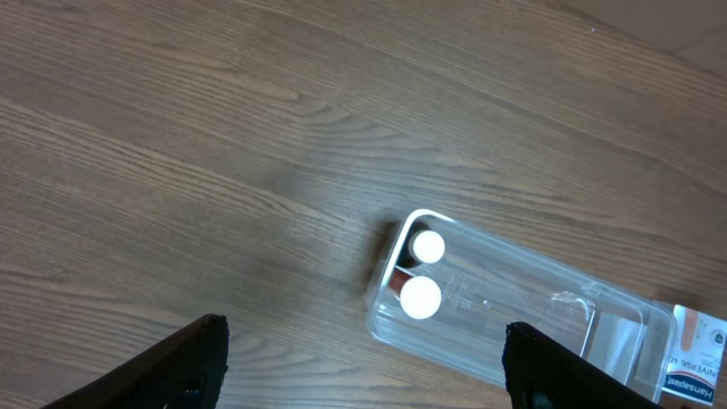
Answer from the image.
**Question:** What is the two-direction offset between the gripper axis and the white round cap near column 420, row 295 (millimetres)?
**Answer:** Right by 45 mm; down by 127 mm

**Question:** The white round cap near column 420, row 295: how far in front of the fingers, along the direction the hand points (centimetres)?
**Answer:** 16.8 cm

